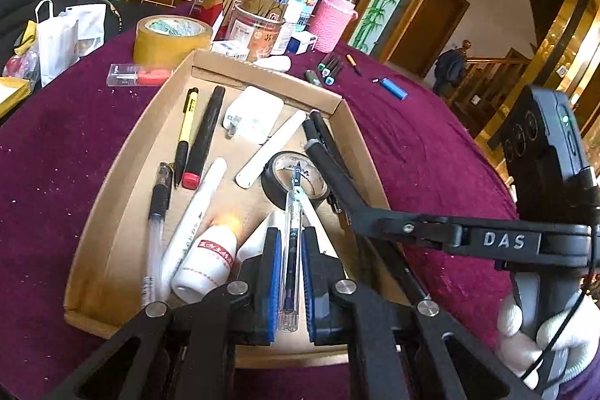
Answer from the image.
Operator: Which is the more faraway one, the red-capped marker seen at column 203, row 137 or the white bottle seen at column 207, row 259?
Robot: red-capped marker
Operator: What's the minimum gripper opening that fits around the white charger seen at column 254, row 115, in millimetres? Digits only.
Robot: 48
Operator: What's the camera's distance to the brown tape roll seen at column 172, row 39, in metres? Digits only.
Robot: 0.274
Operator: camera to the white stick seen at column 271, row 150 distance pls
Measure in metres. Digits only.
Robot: 0.243
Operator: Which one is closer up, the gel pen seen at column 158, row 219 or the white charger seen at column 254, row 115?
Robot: gel pen
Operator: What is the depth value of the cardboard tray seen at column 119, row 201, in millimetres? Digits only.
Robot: 151
